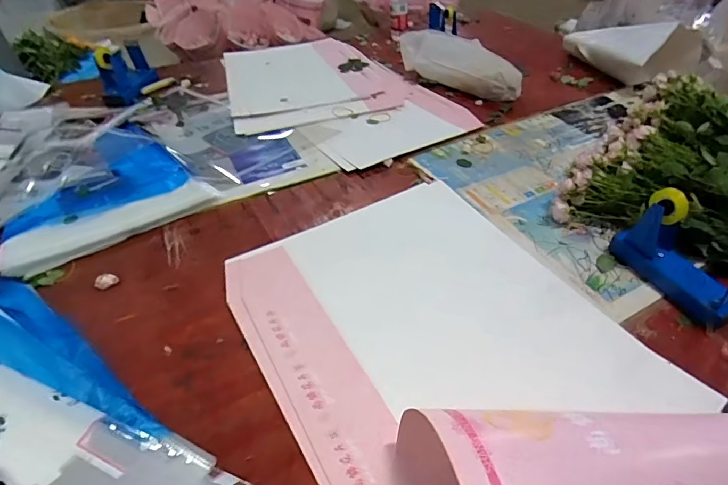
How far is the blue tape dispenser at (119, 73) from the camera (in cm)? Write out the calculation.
Opposite edges: (99, 75), (158, 75)
Real span: about 17.0 cm
Apparent span = 158 - 99 = 59 px
Focal length: about 430 px
Distance from the camera = focal length * real span / apparent span = 430 * 17.0 / 59 = 123.9 cm
